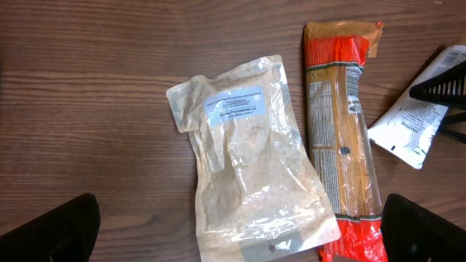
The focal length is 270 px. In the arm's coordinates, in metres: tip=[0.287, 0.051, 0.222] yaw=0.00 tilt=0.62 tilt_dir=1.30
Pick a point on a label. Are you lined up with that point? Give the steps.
Label: pixel (235, 104)
Where the gripper would land if lowered vertically: (197, 169)
Error right in the picture: about 0.040 m
Error up in the picture: about 0.074 m
Picture right, in the arm's axes = (cos(yaw), sin(yaw)) = (cos(0.00), sin(0.00)) = (1.000, 0.000)
Picture up, in the arm's axes = (-sin(yaw), cos(yaw)) = (0.000, 1.000)
Move = error right * picture right + error up * picture up = 0.040 * (1.000, 0.000) + 0.074 * (0.000, 1.000) = (0.040, 0.074) m
Goal = tip + move = (0.287, 0.051) + (0.040, 0.074) = (0.327, 0.125) m
Distance to move = sqrt(0.040^2 + 0.074^2) = 0.084 m
Lined up (within 0.02 m)? 0.084 >= 0.02, so no
